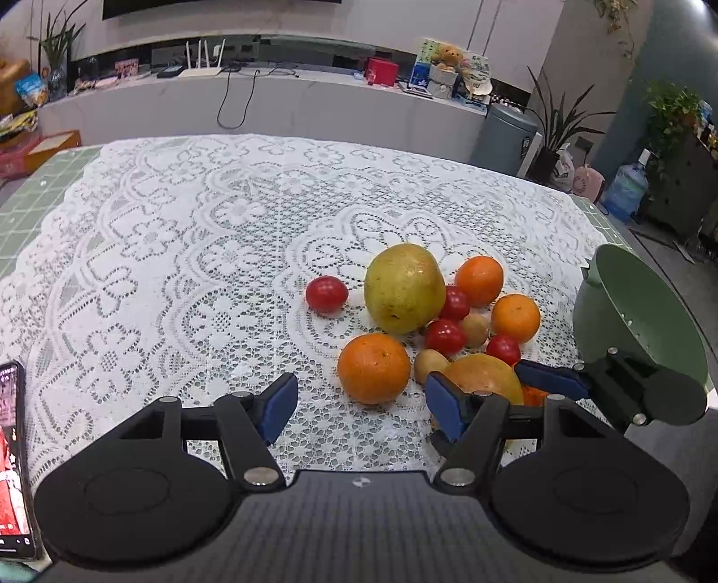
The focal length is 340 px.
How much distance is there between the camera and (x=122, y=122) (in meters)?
1.14

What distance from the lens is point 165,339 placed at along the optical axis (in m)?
0.22

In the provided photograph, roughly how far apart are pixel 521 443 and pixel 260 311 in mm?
225

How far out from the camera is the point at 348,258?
0.31 m

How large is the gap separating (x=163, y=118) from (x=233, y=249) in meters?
1.44

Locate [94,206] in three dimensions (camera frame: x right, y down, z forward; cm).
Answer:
(-32.3, -11.4, 29.9)

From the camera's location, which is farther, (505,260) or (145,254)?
(505,260)

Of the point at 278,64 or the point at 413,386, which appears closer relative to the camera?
the point at 413,386

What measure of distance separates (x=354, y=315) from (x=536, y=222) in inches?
14.34

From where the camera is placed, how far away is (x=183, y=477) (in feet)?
0.18

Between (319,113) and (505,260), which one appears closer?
(505,260)

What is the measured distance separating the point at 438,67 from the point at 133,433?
5.910ft

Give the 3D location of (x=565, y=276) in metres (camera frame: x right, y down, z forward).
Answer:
(0.267, -0.030, 0.378)

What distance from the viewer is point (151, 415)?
8.0cm

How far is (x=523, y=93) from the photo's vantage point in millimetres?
1536

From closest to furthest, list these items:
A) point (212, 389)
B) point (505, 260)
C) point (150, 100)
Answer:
point (212, 389)
point (505, 260)
point (150, 100)

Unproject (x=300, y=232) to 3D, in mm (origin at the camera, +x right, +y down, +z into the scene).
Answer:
(-60, -68, 327)

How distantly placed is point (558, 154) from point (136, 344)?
7.210 ft

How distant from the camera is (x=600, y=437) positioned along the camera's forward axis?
66mm

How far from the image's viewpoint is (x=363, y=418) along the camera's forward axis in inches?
8.32

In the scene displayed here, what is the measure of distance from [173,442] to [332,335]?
187 millimetres

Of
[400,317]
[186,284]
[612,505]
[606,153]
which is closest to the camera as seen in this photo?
[612,505]

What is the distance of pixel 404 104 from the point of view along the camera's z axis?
4.441 feet
